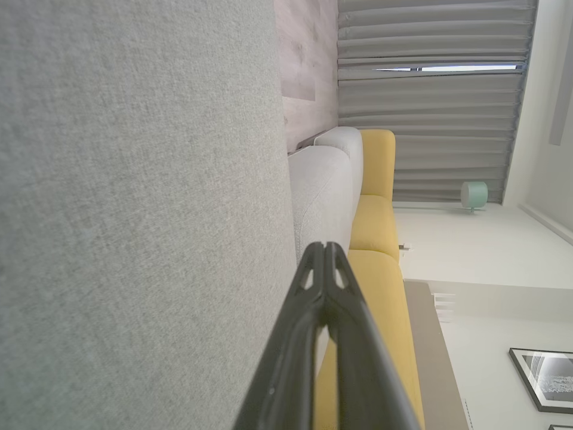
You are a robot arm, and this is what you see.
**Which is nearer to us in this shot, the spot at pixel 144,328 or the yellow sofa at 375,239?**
spot at pixel 144,328

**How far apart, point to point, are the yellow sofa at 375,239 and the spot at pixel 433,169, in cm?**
210.0

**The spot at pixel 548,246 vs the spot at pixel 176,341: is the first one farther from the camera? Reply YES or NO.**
YES

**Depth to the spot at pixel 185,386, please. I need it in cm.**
17.4

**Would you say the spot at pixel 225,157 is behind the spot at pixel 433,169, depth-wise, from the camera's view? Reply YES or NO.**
NO

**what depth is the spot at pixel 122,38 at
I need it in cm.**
13.3

